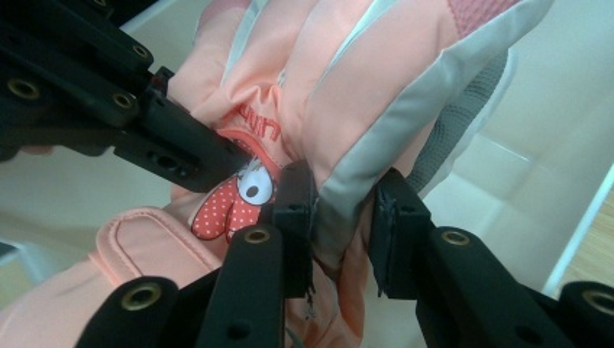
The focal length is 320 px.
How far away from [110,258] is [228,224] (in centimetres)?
3.6

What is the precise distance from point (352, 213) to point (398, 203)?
0.053 feet

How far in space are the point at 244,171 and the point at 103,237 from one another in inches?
1.87

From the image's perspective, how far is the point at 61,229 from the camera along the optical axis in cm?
19.6

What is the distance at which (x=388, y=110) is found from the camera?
0.074 meters

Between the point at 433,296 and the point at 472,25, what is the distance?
0.060 meters

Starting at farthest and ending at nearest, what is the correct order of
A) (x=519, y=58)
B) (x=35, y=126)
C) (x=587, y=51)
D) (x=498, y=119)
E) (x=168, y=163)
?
(x=498, y=119)
(x=519, y=58)
(x=587, y=51)
(x=168, y=163)
(x=35, y=126)

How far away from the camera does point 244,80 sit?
0.111 meters

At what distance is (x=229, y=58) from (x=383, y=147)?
0.223 feet

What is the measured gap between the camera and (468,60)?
2.81 inches

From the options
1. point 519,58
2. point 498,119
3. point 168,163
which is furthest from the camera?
point 498,119

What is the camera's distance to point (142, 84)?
0.358 feet

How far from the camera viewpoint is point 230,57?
0.114m

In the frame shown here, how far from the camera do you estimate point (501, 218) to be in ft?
0.756

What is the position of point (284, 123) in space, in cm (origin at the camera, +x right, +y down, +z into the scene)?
(-0.7, -1.6, 10.2)

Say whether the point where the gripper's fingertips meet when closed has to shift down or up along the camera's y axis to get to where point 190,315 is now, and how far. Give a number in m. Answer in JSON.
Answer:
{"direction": "down", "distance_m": 0.020}

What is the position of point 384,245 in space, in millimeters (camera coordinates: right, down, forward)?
(20, 18, 79)

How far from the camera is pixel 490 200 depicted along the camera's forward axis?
237 millimetres

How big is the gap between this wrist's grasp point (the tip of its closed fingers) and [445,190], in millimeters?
165

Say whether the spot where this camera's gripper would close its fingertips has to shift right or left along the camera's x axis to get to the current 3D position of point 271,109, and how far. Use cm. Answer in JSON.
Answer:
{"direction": "left", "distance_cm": 2.1}

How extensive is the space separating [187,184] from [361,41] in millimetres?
75

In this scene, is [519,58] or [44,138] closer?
[44,138]

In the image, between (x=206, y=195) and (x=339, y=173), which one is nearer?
(x=339, y=173)

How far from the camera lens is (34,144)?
6.9cm

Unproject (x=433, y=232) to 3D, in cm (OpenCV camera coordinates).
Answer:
(2.9, 1.3, 7.1)

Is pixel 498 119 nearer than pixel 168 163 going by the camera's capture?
No

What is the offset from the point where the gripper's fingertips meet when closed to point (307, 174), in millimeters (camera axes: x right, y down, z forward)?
(-8, -6, -24)
